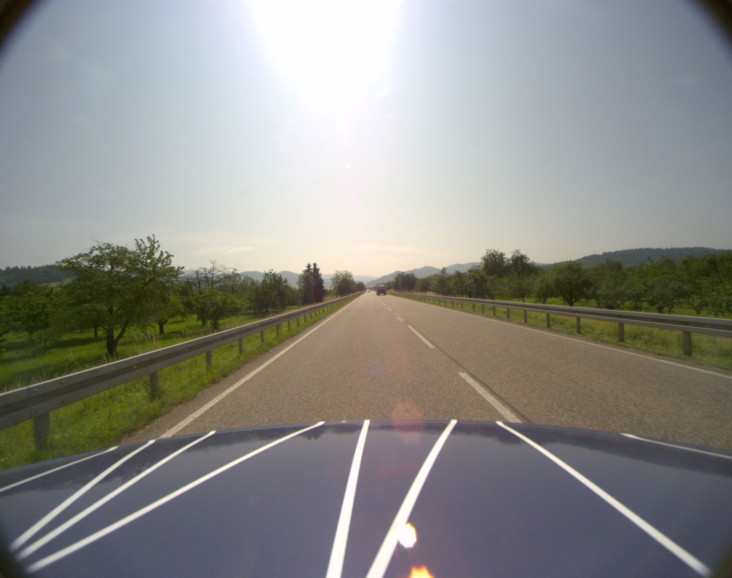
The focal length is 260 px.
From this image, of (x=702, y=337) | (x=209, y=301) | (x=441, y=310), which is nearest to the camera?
(x=702, y=337)

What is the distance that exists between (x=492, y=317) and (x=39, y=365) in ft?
114

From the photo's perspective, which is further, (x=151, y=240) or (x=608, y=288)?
(x=608, y=288)

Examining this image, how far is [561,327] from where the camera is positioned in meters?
10.5

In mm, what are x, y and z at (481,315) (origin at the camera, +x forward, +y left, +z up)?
(14668, -6539, -1316)

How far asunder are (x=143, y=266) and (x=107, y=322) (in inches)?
194

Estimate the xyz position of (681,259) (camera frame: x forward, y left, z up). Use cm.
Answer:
(3986, -4871, 497)

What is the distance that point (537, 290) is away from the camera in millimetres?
33012

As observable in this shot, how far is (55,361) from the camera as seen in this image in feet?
72.5

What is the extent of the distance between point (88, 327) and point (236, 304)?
1445 centimetres

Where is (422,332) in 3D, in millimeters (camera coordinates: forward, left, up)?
(9536, -2033, -1514)

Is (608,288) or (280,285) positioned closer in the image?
(608,288)

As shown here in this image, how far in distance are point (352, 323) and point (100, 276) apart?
23.5 metres

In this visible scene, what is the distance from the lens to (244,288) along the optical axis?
60.7 meters

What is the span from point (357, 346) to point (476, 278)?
23.2 meters

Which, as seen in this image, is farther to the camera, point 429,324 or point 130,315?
point 130,315

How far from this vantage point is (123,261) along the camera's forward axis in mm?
20362

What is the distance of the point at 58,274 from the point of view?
20030 mm

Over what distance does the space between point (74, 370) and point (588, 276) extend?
4709 cm

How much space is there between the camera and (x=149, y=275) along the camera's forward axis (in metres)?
22.1

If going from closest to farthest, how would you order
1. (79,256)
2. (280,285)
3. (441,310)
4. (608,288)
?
(441,310), (79,256), (608,288), (280,285)

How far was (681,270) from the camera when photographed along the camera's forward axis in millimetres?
39646

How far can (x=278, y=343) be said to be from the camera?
8.11 metres
